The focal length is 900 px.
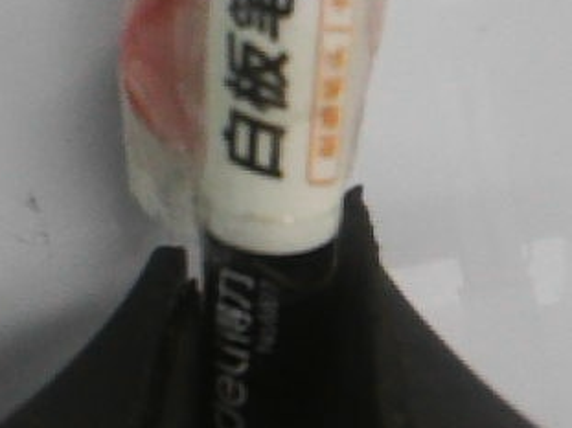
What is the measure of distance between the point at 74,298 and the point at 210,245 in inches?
1.91

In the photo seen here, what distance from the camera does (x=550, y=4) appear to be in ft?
0.43

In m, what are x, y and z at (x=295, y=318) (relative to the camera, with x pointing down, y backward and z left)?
(0.012, -0.106, -0.001)

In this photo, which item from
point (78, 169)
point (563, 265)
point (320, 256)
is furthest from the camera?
point (563, 265)

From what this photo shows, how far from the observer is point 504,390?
173 mm

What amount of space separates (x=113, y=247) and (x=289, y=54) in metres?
0.06

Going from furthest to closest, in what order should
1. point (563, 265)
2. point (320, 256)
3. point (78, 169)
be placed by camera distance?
point (563, 265)
point (78, 169)
point (320, 256)

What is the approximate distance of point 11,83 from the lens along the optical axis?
123 millimetres

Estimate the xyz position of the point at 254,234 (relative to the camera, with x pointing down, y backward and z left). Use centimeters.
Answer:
(0.2, -10.0, 0.3)

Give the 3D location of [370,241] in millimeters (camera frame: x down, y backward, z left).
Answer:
(3, -115, -11)

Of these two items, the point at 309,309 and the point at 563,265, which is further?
the point at 563,265

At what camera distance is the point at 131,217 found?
0.452 ft

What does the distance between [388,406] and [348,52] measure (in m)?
0.04

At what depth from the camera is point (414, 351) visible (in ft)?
0.31

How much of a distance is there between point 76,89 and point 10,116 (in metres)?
0.01

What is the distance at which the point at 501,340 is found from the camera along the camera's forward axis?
16.7 cm

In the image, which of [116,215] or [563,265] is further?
[563,265]

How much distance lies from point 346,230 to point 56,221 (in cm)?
4.6

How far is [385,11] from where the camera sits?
12.7 cm

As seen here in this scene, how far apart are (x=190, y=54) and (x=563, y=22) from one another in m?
0.07

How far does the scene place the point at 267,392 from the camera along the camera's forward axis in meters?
0.11

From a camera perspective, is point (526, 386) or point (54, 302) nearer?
point (54, 302)

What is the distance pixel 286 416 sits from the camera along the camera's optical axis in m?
0.11
